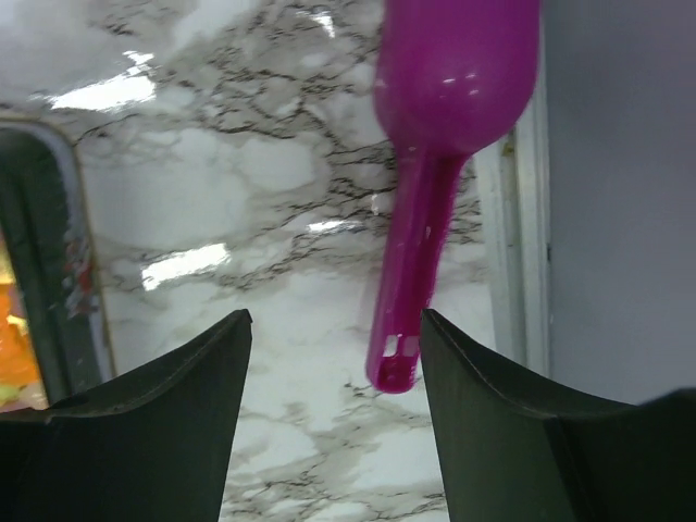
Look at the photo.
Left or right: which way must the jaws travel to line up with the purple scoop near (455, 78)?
For the purple scoop near (455, 78), it's right.

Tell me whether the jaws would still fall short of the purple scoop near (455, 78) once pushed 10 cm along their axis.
nope

